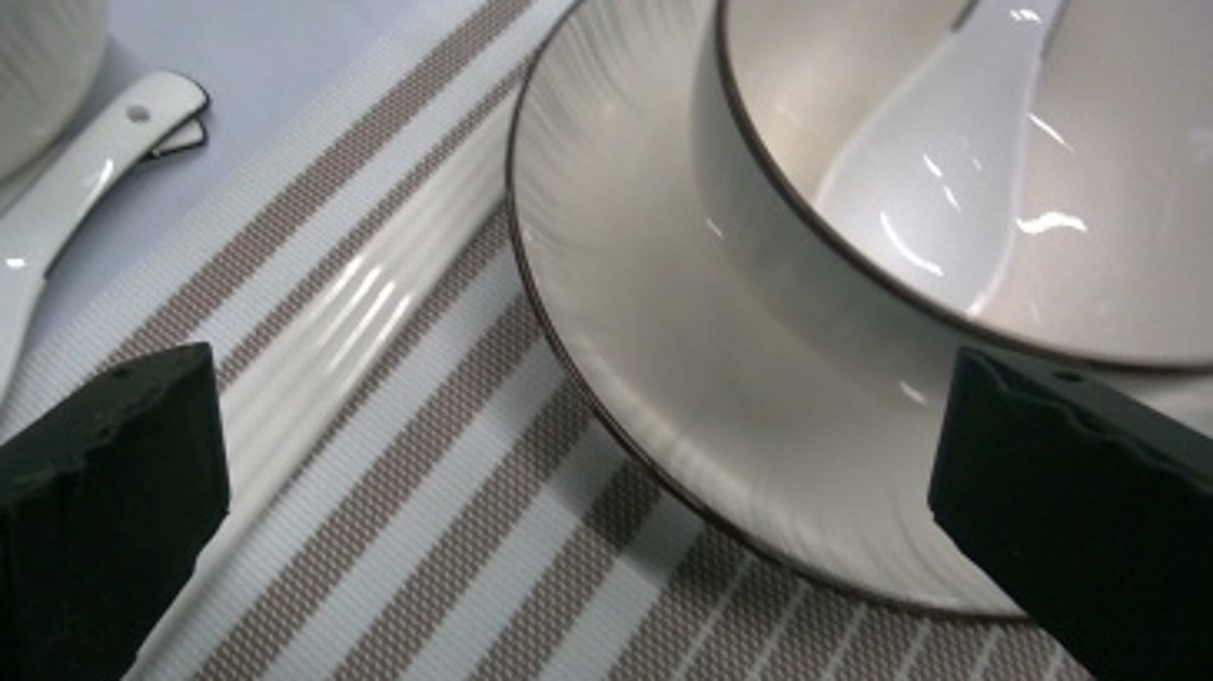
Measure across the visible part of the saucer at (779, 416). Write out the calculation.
True size ≈ 14.8 cm
Edge pixels: (575, 7), (892, 602)
Apparent size = √((892 - 575)² + (602 - 7)²) = 674 px
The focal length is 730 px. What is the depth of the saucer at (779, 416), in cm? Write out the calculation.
Depth = focal length × true size / apparent size = 730 × 14.8 / 674 = 16.0 cm
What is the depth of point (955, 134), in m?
0.16
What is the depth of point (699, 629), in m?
0.15
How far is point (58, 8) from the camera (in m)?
0.15
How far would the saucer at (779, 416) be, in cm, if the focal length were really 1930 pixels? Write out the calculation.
Depth = focal length × true size / apparent size = 1930 × 14.8 / 674 = 42.4 cm
